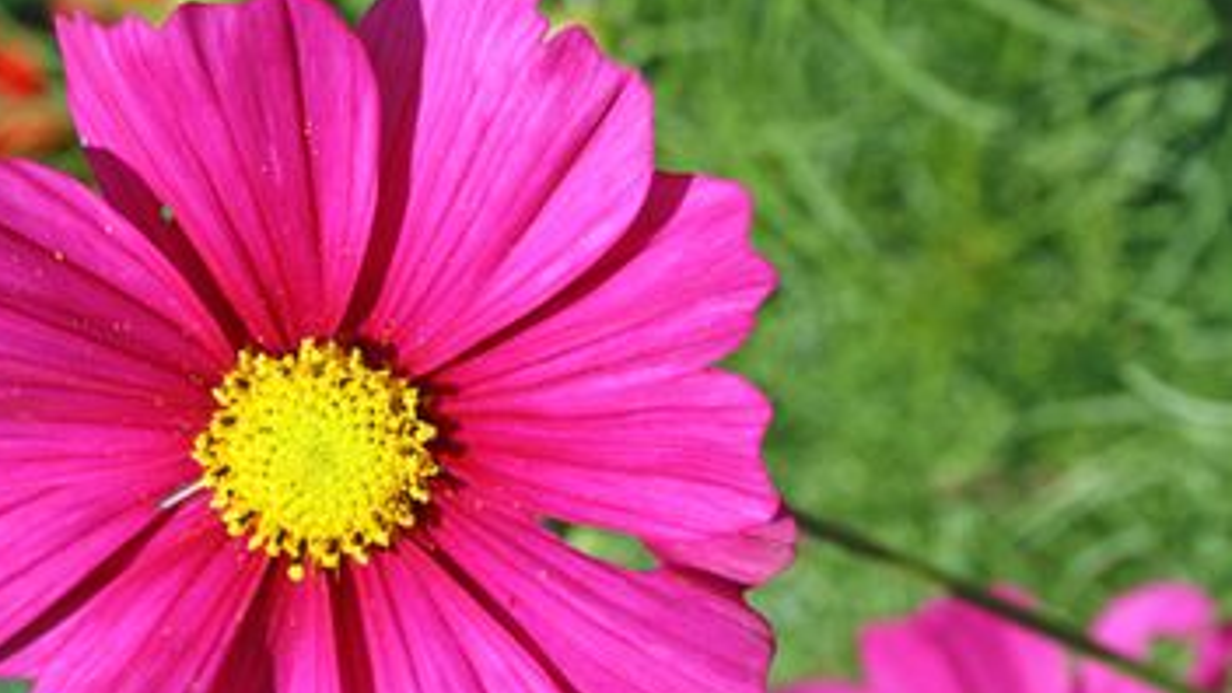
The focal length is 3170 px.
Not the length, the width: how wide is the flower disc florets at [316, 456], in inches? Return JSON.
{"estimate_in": 0.7}
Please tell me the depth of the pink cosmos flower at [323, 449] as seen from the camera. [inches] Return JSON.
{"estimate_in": 9.4}
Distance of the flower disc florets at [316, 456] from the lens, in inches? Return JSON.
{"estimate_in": 9.4}
